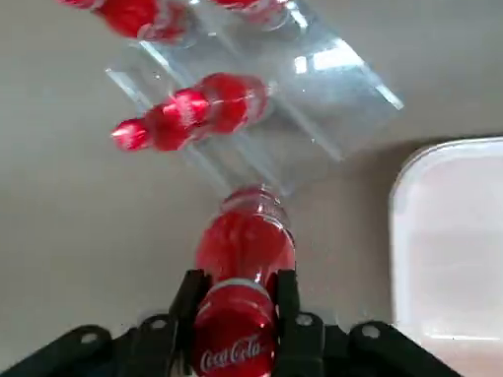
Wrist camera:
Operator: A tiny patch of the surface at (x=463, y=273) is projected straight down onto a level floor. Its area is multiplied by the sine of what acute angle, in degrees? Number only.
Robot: 90
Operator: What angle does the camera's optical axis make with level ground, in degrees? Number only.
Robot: 69
